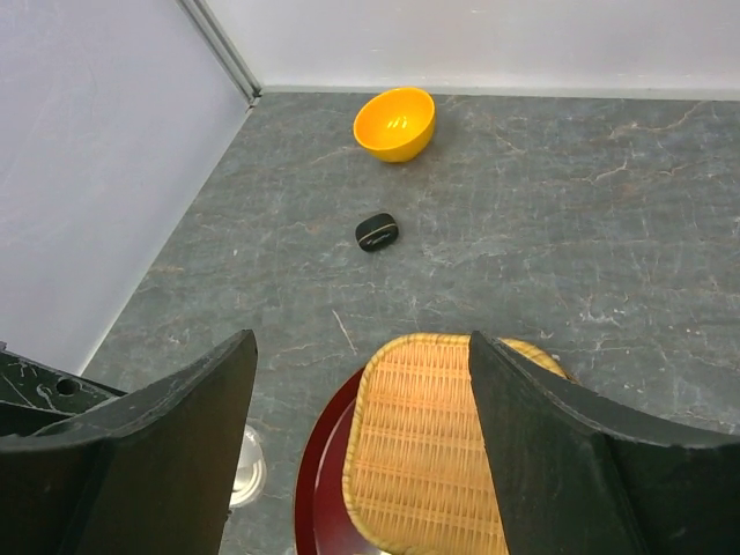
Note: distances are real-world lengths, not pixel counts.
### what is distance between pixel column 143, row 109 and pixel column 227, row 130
It comes to 17.5 centimetres.

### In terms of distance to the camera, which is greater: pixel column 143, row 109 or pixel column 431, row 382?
I think pixel column 143, row 109.

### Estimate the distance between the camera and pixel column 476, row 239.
About 53.1 centimetres from the camera.

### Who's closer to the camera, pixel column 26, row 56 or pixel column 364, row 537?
Pixel column 364, row 537 is closest.

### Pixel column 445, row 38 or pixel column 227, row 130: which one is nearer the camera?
Should be pixel column 445, row 38.

